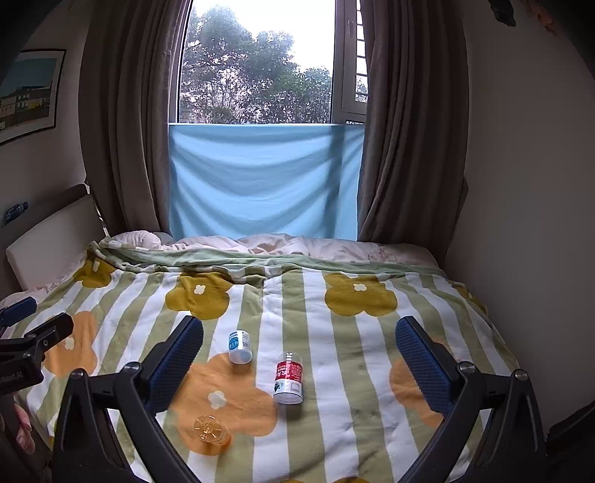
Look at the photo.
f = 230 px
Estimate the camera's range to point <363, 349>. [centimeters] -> around 57.9 centimeters
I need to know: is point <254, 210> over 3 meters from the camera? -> no
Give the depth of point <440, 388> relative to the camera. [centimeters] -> around 6.2 centimeters
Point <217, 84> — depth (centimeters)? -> around 90.2 centimeters
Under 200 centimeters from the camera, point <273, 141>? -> yes
